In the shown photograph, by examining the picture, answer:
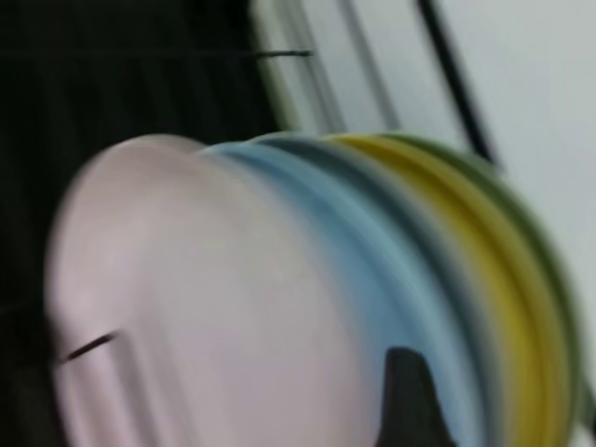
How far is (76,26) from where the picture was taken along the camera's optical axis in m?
0.327

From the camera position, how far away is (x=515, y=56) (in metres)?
0.264

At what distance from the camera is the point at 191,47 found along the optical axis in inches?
14.96

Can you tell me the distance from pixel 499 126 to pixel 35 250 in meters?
0.233

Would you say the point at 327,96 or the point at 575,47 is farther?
the point at 327,96

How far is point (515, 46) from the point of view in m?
0.262

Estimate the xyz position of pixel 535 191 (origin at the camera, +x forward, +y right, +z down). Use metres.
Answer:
(0.273, 0.119, -0.023)

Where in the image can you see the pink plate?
[206, 308]

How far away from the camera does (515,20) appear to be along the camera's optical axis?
0.260m

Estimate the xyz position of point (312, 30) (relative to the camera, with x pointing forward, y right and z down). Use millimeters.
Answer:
(397, 17, -146)

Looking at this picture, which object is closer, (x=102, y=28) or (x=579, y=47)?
(x=579, y=47)

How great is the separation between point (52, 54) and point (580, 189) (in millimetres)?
278

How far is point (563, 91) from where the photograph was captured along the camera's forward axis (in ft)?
0.821

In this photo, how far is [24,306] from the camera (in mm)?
258

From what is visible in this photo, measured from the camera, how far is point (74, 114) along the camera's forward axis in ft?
1.024

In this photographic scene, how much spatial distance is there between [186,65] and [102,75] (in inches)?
2.54

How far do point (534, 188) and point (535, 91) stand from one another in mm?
45
